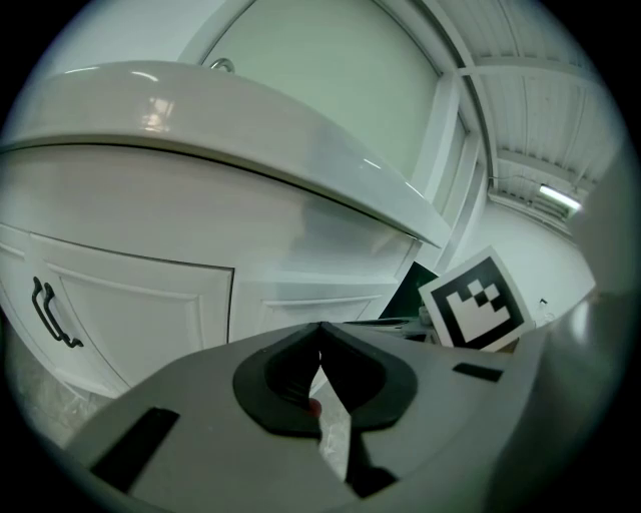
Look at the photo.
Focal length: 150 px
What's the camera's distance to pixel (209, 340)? 15.5 cm
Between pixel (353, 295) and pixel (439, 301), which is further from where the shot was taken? Pixel (353, 295)
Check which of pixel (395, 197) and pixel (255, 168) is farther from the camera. Pixel (395, 197)
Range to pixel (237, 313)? 15.5 cm
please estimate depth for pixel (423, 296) 9.6 cm
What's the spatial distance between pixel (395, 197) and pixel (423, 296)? 9.4 cm
